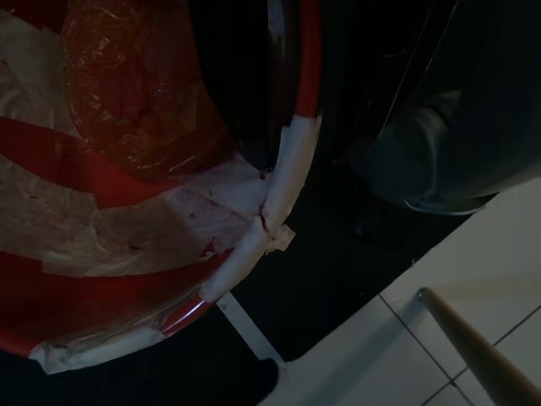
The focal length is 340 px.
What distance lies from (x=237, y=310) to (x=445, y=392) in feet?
1.568

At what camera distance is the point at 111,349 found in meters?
0.085

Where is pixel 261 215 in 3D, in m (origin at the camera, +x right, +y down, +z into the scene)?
(-0.002, 0.004, 0.085)

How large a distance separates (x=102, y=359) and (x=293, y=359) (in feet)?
2.216

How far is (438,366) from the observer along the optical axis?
69.5 cm

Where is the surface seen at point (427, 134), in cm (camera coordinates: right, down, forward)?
(11.5, -4.8, 25.2)

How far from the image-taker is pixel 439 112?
256 millimetres

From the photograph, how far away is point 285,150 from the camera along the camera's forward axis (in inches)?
3.03

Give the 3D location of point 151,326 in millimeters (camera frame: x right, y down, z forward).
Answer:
(-29, 31, 83)

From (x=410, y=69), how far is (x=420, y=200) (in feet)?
0.831

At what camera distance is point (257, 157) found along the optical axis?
0.084 m

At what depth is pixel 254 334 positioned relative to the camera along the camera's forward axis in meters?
0.692

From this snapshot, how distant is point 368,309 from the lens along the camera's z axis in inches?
27.43

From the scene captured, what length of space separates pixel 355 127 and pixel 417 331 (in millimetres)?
749

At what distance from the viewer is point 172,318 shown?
0.290 feet

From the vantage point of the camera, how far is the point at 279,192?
0.283 ft
